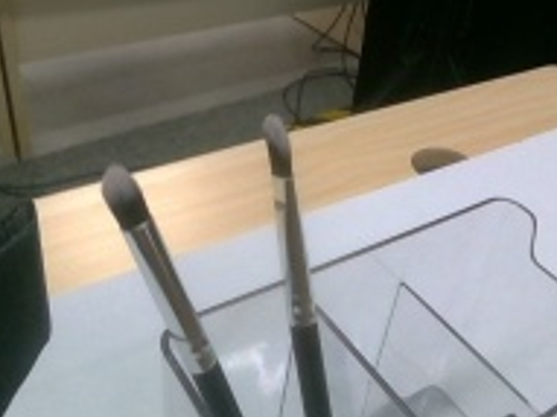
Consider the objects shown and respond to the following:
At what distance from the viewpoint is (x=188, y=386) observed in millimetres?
143

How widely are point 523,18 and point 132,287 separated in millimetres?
1221

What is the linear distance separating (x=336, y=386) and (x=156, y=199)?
241 mm

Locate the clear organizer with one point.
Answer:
(473,368)

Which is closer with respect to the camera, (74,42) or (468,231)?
(468,231)

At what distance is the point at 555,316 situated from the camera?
0.20 meters

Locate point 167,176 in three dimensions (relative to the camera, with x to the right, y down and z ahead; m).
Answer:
(-0.071, -0.021, 0.404)

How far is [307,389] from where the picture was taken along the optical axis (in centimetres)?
17.2

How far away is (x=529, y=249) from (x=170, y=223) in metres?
0.22

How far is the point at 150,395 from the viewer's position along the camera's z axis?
0.833 feet

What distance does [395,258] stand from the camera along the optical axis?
0.19m

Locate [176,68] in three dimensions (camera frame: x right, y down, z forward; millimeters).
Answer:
(-292, -402, 1797)

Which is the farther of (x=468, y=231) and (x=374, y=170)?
(x=374, y=170)

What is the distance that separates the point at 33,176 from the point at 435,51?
3.225 feet

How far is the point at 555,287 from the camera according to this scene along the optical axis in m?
0.20

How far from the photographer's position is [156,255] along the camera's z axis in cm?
14.3

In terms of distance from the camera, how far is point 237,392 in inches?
6.60

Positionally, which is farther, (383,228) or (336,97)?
(336,97)
